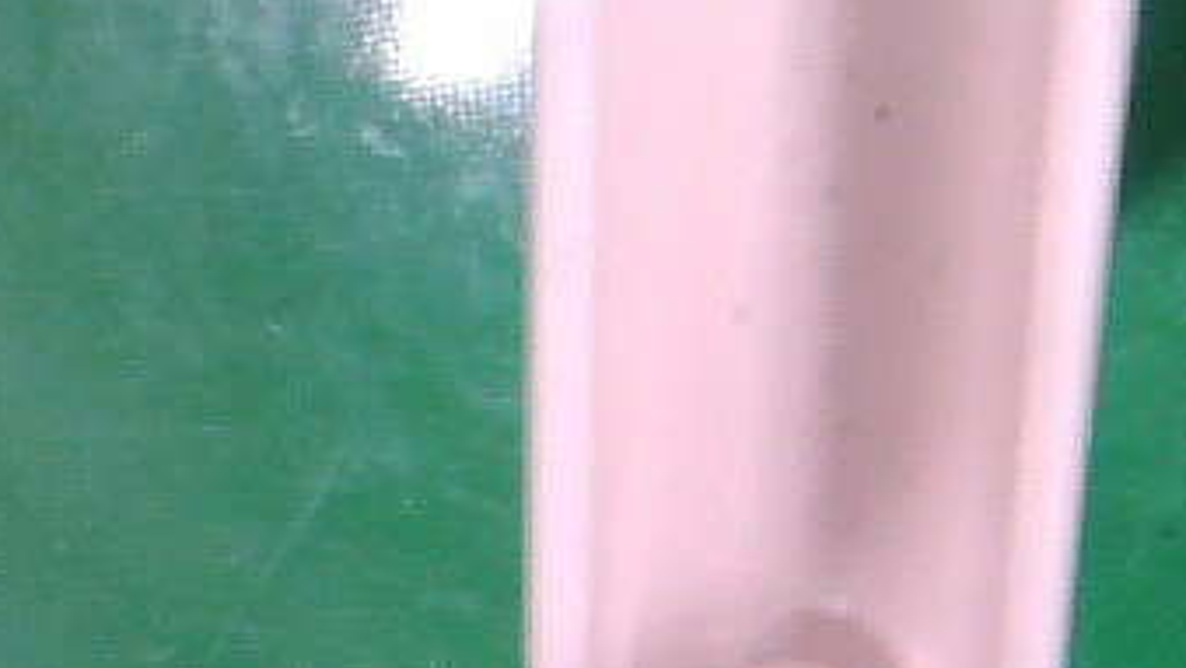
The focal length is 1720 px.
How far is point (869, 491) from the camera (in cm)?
11.2
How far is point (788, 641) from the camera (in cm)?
11.3
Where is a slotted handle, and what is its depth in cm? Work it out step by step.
Position in the image: (820, 327)
Edge pixels: (533, 463), (1082, 466)
Size in the image = √((1082 - 533)² + (466 - 463)²) = 549 px
Physical size ≈ 3.3 cm
Distance = focal length × physical size / size in the image = 1720 × 3.3 / 549 = 10.3 cm
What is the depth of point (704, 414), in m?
0.11
